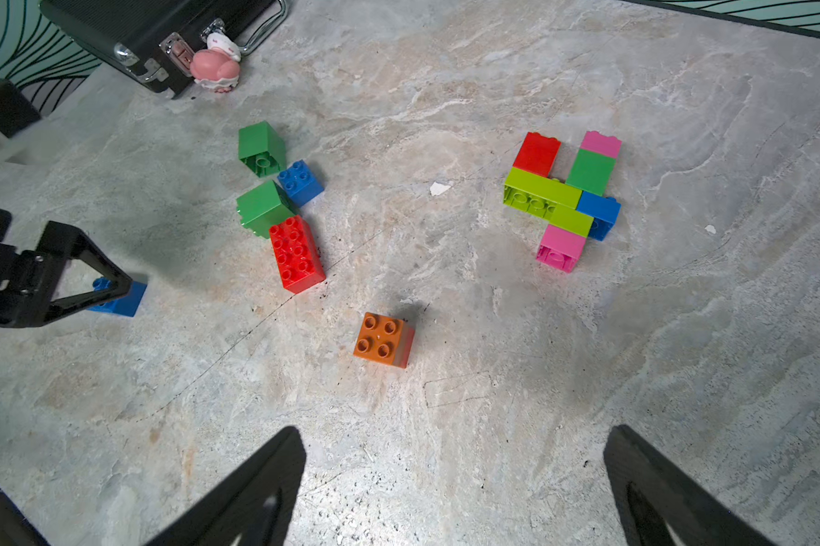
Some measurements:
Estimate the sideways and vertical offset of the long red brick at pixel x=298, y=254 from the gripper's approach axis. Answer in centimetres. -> left 13.9 centimetres; down 2.9 centimetres
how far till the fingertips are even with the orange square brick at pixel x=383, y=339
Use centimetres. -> 12.0 centimetres
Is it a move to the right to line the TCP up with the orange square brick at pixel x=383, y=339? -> no
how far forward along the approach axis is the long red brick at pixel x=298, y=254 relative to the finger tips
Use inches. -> 7.7 inches
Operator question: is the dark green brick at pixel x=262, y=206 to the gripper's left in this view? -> yes
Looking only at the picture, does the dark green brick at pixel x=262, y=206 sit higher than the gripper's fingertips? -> yes
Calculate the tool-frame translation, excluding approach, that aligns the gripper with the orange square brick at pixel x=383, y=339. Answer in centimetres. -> left 4.9 centimetres; down 5.9 centimetres
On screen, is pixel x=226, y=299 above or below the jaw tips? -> above
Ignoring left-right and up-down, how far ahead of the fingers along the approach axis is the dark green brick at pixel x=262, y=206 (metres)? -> 0.224 metres
